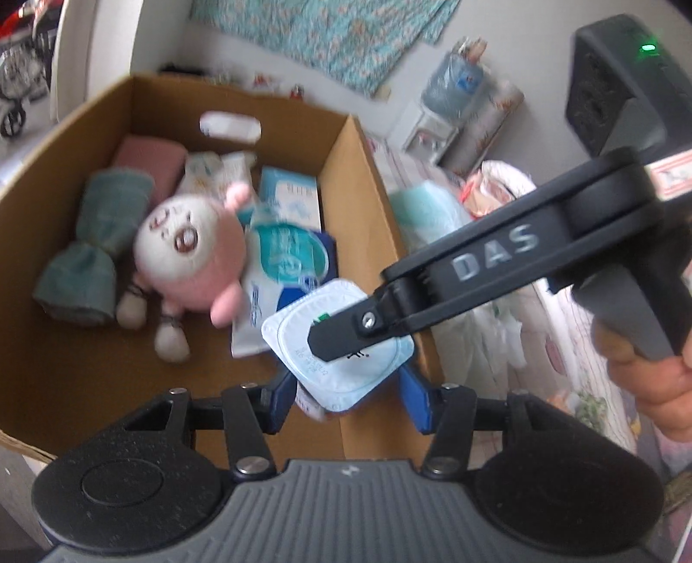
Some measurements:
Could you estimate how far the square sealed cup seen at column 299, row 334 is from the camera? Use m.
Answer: Roughly 0.148 m from the viewpoint.
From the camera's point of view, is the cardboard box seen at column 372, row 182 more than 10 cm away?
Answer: Yep.
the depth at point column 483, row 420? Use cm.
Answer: Somewhere near 9.0 cm.
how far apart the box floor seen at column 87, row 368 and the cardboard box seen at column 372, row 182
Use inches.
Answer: Around 10.7 in, point to point.
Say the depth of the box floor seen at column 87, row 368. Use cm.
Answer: Estimated at 17.6 cm.
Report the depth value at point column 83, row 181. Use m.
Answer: 0.222 m or so.
